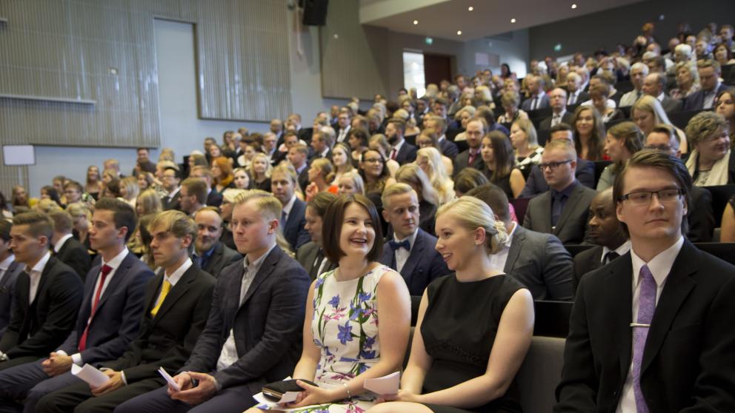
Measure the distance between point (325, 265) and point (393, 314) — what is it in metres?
1.15

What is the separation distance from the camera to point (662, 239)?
1745 mm

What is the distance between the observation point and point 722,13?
16.0 metres

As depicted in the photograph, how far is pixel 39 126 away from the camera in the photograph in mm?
11344

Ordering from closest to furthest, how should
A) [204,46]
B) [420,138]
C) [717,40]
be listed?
[420,138], [717,40], [204,46]

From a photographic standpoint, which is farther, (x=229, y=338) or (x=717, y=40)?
(x=717, y=40)

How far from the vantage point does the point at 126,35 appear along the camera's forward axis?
40.5 ft

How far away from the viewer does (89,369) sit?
9.78 ft

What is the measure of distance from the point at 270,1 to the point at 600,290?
13.9 metres

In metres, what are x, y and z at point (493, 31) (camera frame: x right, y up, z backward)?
(3.32, 4.60, -17.41)

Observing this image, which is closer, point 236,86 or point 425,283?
point 425,283

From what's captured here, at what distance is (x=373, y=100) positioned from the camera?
54.3ft

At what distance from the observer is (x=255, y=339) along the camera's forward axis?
297cm

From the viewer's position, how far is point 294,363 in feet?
9.81

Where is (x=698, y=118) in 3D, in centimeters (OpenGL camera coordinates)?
(188, 50, -376)

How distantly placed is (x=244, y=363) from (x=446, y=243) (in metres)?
1.12

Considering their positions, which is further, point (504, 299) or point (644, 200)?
point (504, 299)

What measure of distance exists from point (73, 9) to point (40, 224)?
29.0ft

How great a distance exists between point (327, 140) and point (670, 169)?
21.9 ft

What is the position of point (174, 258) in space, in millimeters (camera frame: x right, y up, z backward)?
(-992, -268, -3406)

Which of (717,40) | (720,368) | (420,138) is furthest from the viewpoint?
(717,40)

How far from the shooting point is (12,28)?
434 inches

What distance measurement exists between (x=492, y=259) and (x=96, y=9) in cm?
1104
